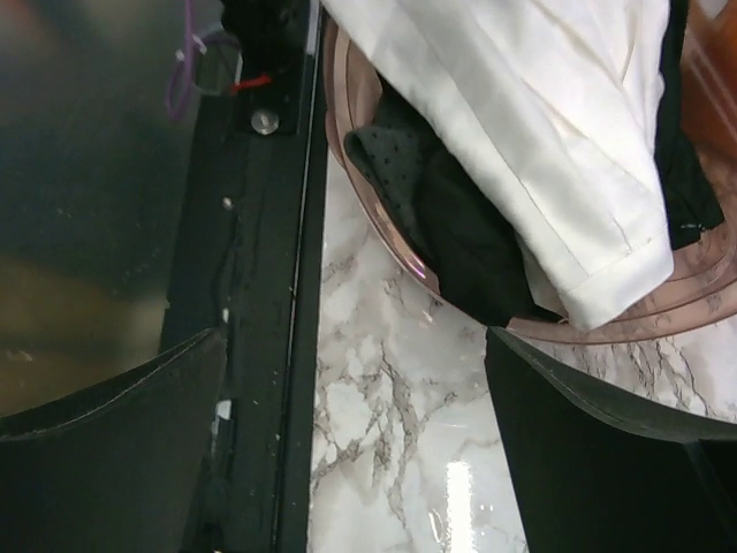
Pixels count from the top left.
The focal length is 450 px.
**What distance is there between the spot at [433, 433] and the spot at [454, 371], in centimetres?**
Looks like 5.9 cm.

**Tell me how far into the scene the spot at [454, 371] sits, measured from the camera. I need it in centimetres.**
41.7 cm.

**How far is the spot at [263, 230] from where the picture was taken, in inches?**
Estimated at 18.1 in.

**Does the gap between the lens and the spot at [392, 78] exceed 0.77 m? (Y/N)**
N.

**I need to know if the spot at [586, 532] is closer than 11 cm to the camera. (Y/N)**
Y.

